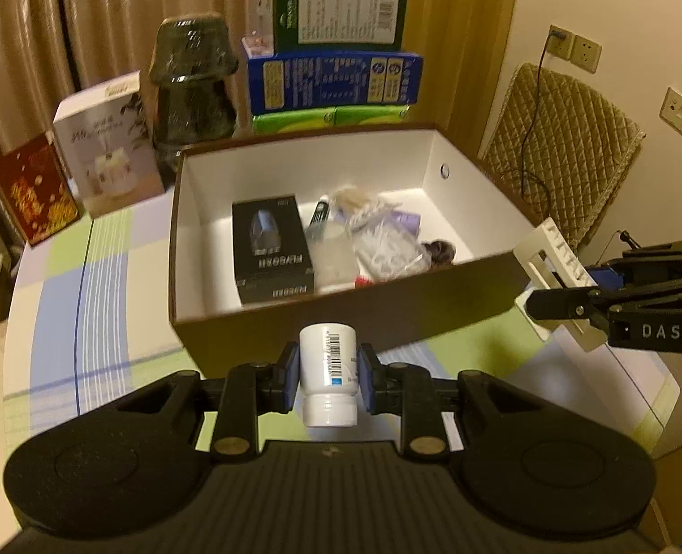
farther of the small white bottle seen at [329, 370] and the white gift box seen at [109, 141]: The white gift box
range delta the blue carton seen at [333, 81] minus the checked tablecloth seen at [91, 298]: 5 in
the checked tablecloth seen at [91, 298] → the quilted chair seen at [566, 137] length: 42 in
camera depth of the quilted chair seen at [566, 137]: 27 in
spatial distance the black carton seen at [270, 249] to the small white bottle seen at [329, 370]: 9 in
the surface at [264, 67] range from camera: 16 in
